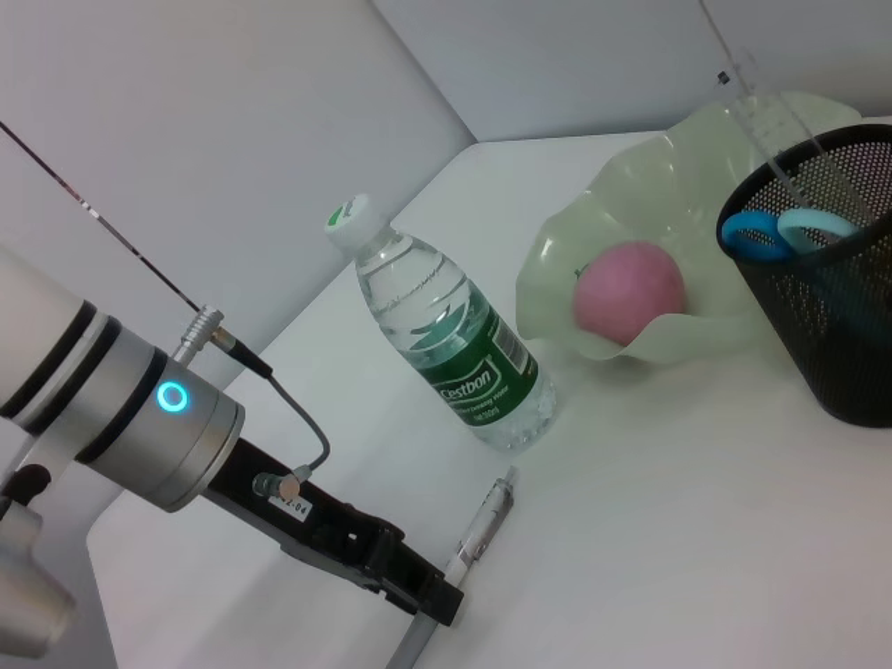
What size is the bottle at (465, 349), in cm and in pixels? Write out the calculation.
True size ≈ 17.9 cm
Edge pixels: (340, 209), (540, 434)
Size in the image = √((540 - 340)² + (434 - 209)²) = 301 px
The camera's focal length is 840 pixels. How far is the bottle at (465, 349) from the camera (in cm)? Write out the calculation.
Distance = focal length × true size / size in the image = 840 × 17.9 / 301 = 50.0 cm
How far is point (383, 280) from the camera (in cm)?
46.5
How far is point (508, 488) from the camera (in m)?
0.485
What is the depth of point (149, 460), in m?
0.351
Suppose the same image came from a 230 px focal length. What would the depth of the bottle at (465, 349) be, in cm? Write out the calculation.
Distance = focal length × true size / size in the image = 230 × 17.9 / 301 = 13.7 cm
